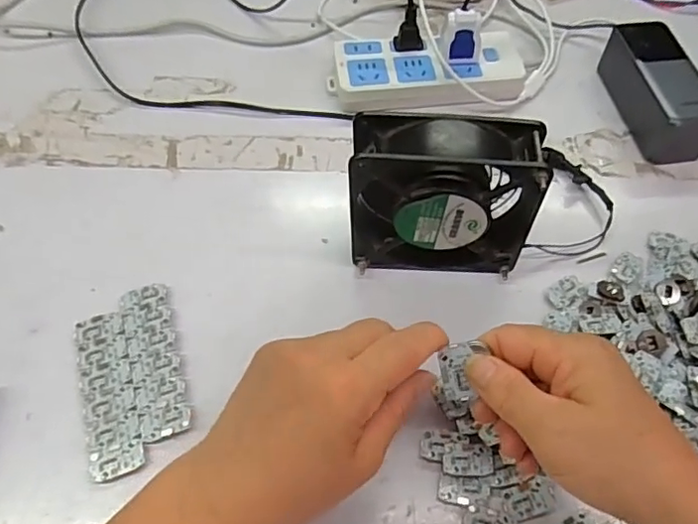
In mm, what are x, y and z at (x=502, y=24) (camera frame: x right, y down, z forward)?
(160, -248, 568)

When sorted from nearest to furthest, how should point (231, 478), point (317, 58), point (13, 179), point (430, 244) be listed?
point (231, 478), point (430, 244), point (13, 179), point (317, 58)

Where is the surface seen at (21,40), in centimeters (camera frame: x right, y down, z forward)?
(-30.8, -21.0, 56.1)

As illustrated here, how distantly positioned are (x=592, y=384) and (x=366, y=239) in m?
0.202

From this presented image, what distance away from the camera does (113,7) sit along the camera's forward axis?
1.897 feet

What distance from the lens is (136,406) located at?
14.30 inches

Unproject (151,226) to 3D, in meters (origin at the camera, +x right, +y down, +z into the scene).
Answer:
(-0.147, -0.026, 0.436)

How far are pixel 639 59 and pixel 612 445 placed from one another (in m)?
0.372

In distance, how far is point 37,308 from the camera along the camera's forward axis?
16.04 inches

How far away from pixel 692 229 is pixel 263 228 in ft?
1.117

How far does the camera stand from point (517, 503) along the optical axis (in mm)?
322

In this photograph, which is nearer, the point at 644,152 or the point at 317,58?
the point at 644,152

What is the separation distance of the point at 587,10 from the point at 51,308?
0.578 metres

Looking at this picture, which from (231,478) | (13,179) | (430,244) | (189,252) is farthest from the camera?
(13,179)

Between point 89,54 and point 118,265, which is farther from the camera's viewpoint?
point 89,54

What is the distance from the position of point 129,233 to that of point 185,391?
0.448 ft

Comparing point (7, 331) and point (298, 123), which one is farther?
point (298, 123)

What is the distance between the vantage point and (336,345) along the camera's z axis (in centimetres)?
25.6

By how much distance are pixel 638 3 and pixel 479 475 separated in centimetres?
52.9

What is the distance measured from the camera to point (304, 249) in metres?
0.429

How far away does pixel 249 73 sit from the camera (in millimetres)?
537

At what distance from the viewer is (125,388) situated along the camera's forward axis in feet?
1.212

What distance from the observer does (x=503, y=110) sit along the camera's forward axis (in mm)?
497
